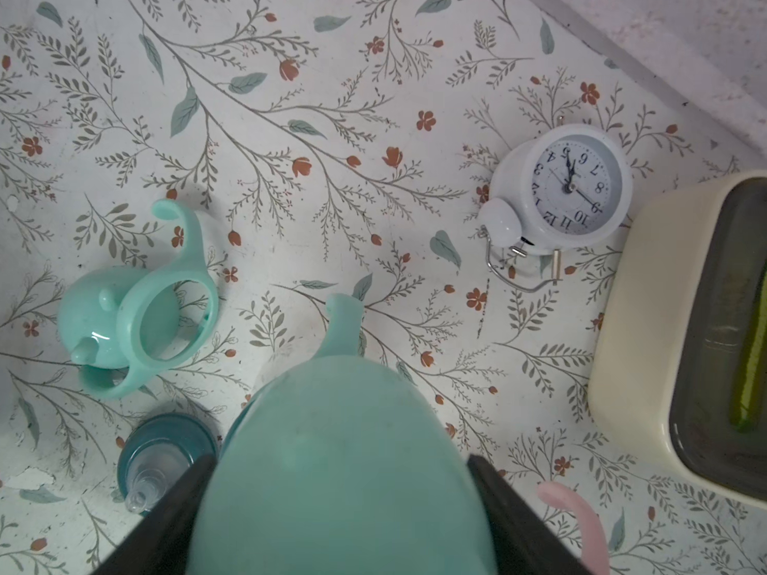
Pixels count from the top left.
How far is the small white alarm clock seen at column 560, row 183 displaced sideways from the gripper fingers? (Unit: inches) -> 6.3in right
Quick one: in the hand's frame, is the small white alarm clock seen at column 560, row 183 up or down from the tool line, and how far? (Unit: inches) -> 1.3in up
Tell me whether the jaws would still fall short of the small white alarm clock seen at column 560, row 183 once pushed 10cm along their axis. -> yes
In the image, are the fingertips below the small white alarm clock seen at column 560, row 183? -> yes
